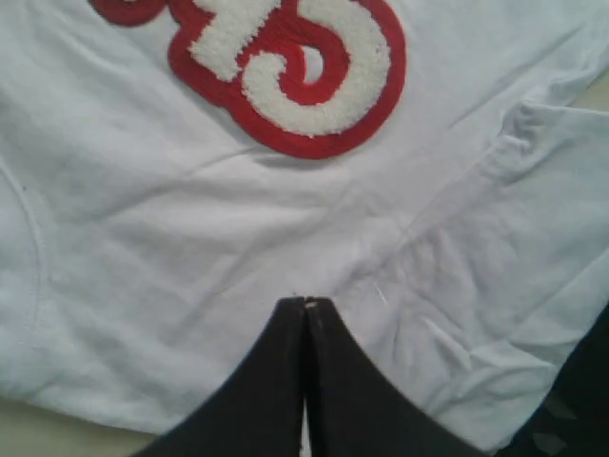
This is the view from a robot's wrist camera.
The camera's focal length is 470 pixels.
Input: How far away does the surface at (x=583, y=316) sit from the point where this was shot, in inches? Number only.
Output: 9.9
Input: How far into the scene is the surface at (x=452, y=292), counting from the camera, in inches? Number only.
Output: 9.5
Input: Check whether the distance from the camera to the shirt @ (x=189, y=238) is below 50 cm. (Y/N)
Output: Y
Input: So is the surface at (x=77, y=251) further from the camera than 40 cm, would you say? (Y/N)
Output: N
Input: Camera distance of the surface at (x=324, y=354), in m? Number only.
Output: 0.088
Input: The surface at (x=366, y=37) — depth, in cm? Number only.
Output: 22.3
